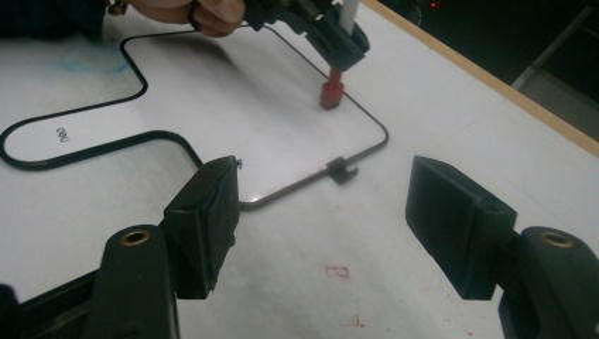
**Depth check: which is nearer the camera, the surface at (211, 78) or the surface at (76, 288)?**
surface at (76, 288)

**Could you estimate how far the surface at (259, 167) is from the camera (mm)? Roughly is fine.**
208

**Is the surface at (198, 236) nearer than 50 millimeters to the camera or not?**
No

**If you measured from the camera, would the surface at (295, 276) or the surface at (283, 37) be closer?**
surface at (295, 276)

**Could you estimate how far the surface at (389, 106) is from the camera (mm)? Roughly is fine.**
304

